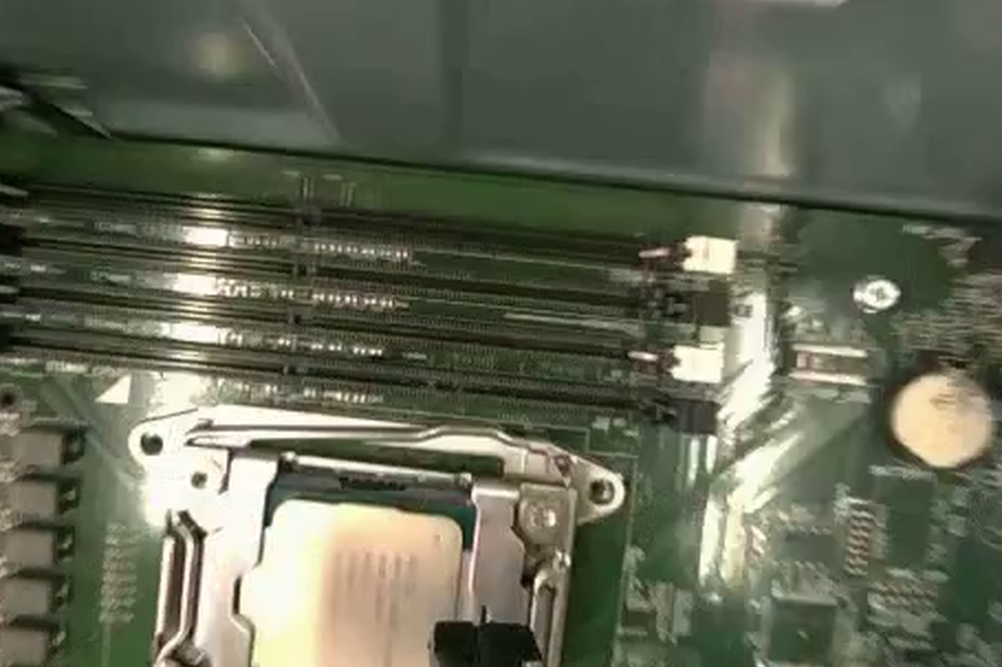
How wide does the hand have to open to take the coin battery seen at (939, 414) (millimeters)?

21mm.

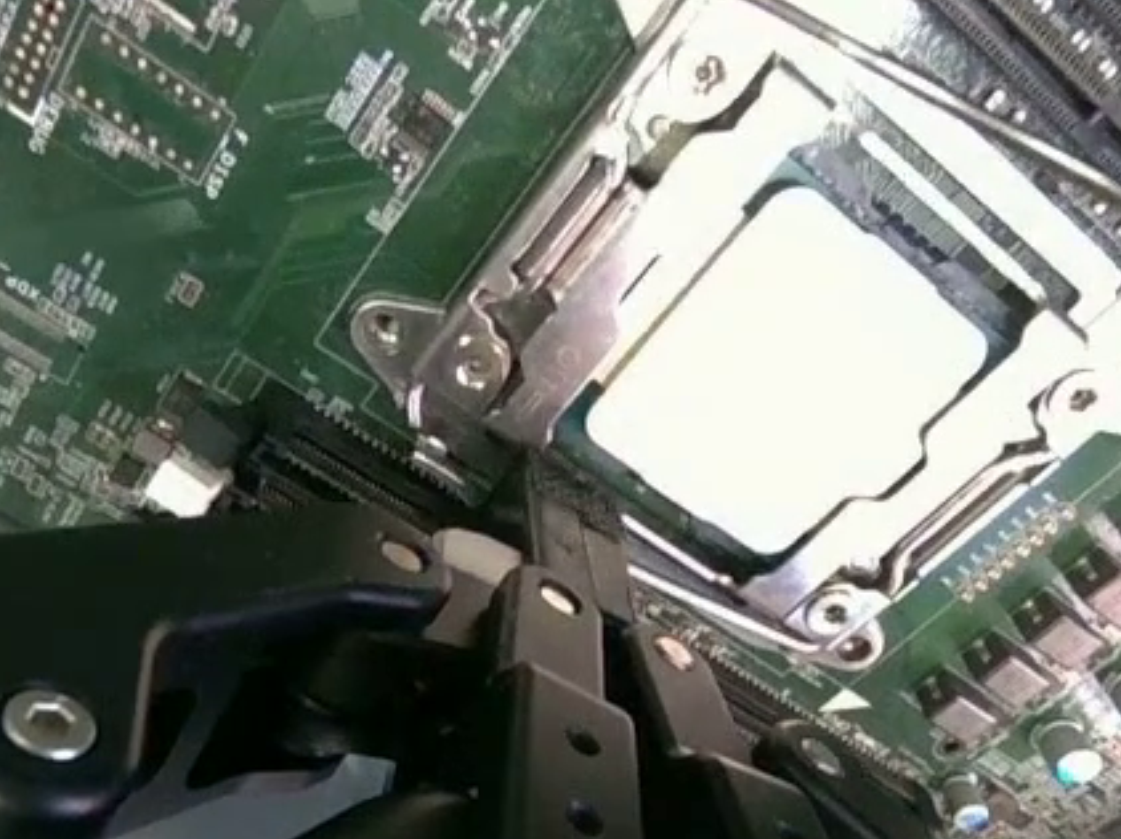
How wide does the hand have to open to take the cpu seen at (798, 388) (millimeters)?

44mm.

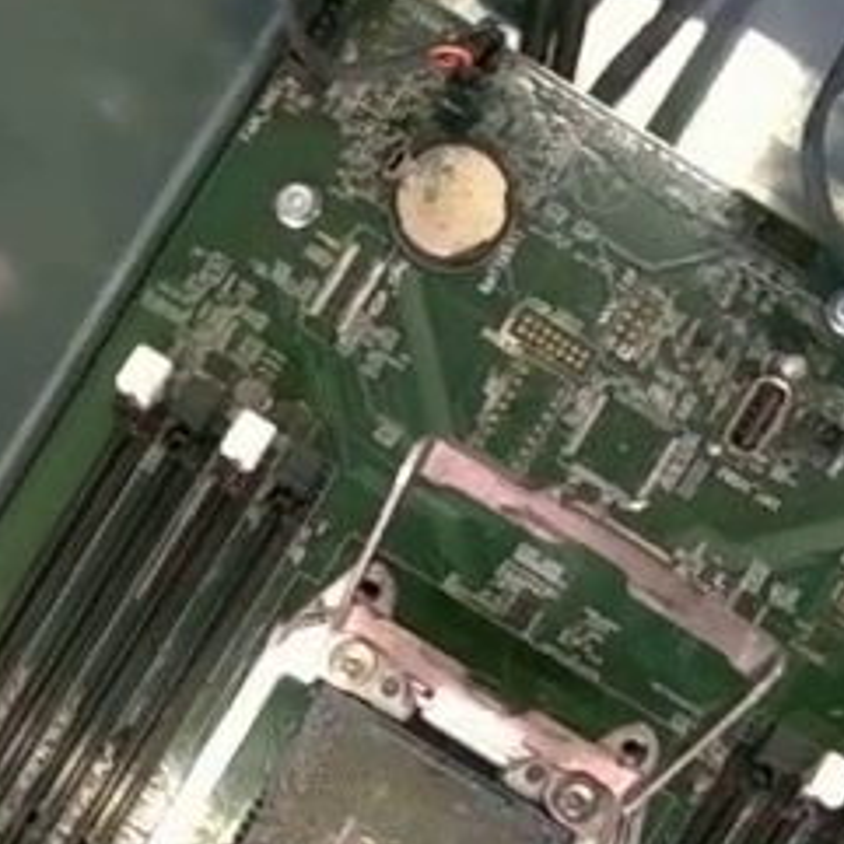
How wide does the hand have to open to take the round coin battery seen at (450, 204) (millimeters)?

20mm.

